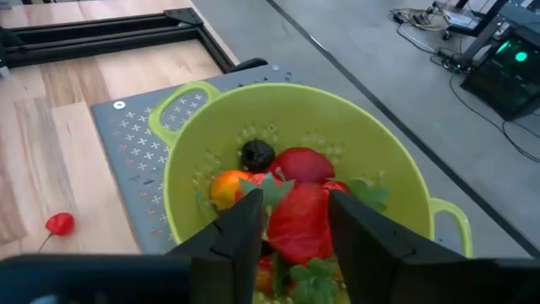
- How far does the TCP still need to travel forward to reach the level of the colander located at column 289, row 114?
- 10.9 centimetres
